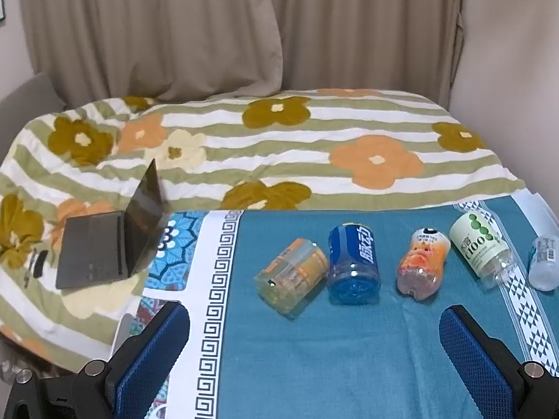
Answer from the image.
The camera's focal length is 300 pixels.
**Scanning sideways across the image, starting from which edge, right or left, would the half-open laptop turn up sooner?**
Left.

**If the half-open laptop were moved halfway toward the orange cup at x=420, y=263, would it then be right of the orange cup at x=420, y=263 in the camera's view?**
No.

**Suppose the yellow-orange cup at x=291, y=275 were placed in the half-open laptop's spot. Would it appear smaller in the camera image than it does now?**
Yes.

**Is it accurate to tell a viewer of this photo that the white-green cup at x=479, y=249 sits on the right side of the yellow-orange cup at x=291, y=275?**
Yes.

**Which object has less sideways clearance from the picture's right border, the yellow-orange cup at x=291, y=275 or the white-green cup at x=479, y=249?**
The white-green cup.

